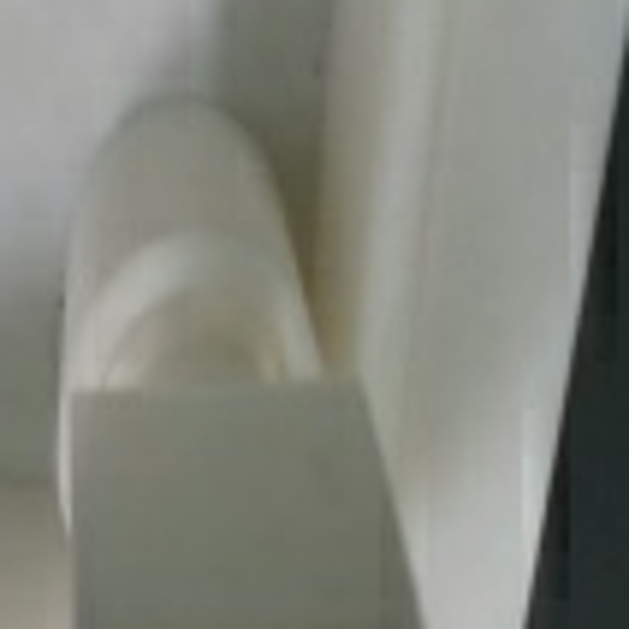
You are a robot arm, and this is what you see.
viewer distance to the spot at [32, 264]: 5 inches
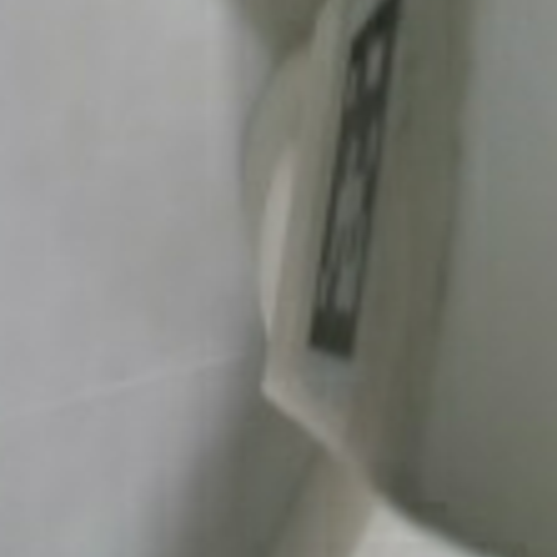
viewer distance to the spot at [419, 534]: 5 inches
